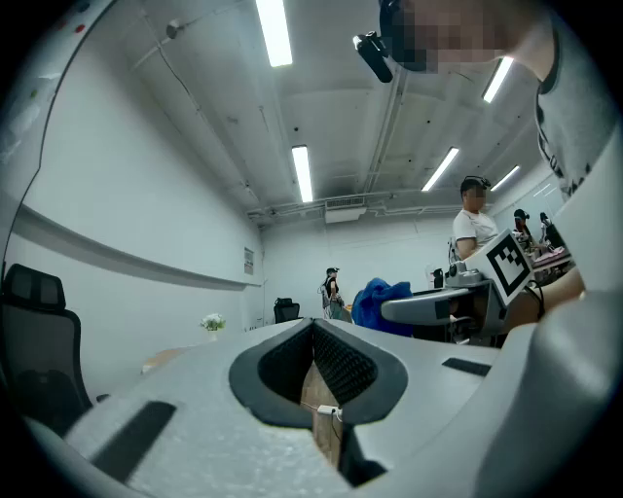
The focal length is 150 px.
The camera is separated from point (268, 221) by 3.87 metres.
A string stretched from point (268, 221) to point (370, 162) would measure 2.84 metres.
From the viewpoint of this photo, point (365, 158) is 2.43 metres away.
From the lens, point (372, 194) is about 2.90 metres away.
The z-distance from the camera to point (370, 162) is 2.56 metres.
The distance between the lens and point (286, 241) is 3.92 metres.
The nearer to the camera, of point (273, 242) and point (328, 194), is point (328, 194).
